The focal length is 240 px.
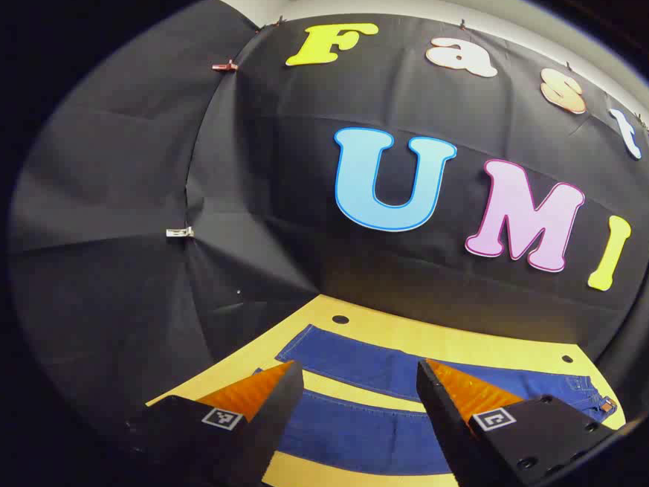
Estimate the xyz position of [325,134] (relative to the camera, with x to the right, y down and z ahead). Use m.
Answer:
(-0.009, -0.351, 0.611)

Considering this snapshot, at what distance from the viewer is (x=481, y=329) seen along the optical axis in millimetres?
561

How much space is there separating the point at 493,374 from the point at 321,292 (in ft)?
1.969

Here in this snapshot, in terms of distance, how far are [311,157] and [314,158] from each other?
12mm

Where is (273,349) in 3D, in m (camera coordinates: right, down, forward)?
(-0.125, 0.272, 0.492)

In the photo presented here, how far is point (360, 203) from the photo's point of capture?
2.051 feet

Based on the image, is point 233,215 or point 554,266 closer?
point 554,266

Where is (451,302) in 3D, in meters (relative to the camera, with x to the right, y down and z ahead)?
(0.359, 0.190, 0.588)

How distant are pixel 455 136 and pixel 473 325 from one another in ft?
2.004

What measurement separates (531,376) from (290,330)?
0.644 meters

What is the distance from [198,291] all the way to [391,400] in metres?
0.673

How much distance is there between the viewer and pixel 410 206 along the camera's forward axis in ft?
1.855

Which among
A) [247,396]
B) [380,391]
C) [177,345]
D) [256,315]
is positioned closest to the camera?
[247,396]

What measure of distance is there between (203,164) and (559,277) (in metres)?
1.191

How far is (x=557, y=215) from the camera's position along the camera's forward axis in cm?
39.3

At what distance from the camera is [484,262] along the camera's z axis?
1.681 ft

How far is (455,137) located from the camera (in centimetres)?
46.5

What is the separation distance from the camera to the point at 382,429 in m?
0.260

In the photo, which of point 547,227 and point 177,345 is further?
point 177,345

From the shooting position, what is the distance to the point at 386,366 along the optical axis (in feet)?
1.446

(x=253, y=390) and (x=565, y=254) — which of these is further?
(x=565, y=254)

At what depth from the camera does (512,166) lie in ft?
1.373

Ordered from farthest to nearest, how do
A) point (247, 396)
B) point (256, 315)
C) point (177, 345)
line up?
point (256, 315) > point (177, 345) > point (247, 396)
